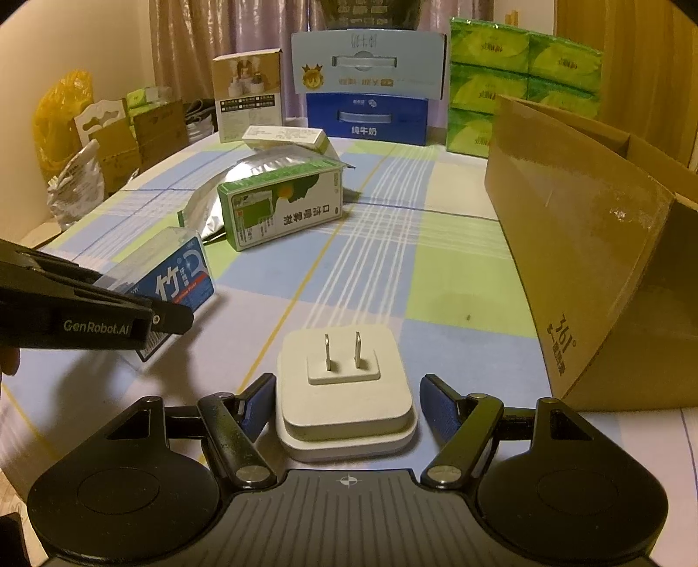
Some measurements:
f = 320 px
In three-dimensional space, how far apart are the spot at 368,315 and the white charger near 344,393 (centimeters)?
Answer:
Measured point to point, the spot at 368,315 and the white charger near 344,393 are 9.7 cm apart.
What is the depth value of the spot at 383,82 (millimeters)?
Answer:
The range from the camera to the spot at 383,82 is 468 mm.
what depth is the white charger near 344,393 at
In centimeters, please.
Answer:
Seen from the camera, the white charger near 344,393 lies at a depth of 12.2 cm.
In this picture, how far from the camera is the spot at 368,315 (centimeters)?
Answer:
The spot at 368,315 is at a depth of 21.4 cm.
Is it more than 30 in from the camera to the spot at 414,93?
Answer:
no
